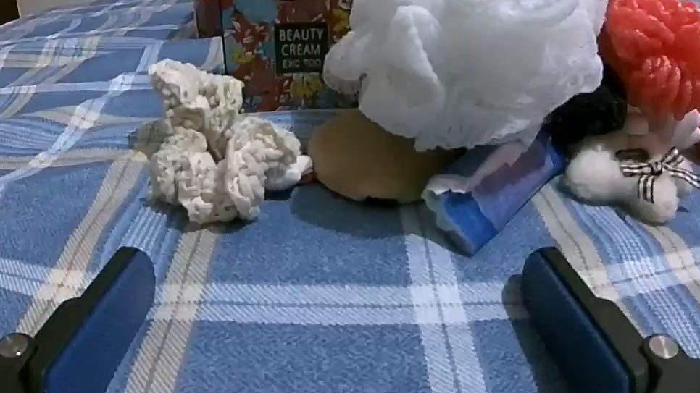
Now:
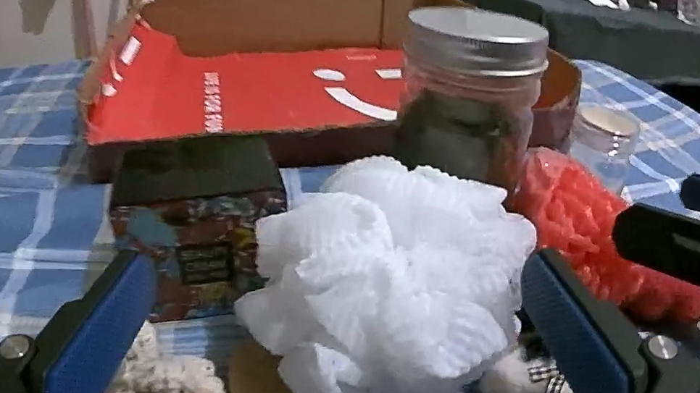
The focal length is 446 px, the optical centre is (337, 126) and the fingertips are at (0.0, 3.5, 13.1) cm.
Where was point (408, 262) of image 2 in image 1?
out of view
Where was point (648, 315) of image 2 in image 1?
out of view
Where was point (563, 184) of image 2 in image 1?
out of view
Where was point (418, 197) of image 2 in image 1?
out of view
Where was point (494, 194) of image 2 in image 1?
out of view
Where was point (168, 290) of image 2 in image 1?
[262, 79]
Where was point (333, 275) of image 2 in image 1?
out of view
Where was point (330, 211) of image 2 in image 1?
out of view
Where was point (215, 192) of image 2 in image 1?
out of view
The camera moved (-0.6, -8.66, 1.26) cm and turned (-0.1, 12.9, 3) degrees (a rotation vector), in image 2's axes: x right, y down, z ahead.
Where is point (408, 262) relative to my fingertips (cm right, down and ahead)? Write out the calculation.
Match in image 1: out of view, so can't triangulate
Depth ≈ 11.1 cm
Right of the camera ≈ 1.8 cm
Down from the camera ≈ 3.6 cm
From the fingertips = (right, down, depth) - fingertips = (1.8, 3.6, 11.1) - (0.0, 3.5, 13.1) = (1.8, 0.1, -2.0) cm
Between the fingers? yes
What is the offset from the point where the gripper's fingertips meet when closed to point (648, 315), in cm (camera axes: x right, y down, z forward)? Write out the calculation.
Match in image 1: out of view, so can't triangulate
Depth ≈ 16.6 cm
Right of the camera ≈ 15.4 cm
Down from the camera ≈ 9.4 cm
From the fingertips = (right, down, depth) - fingertips = (15.4, 9.4, 16.6) - (0.0, 3.5, 13.1) = (15.4, 5.9, 3.5) cm
Between the fingers? no
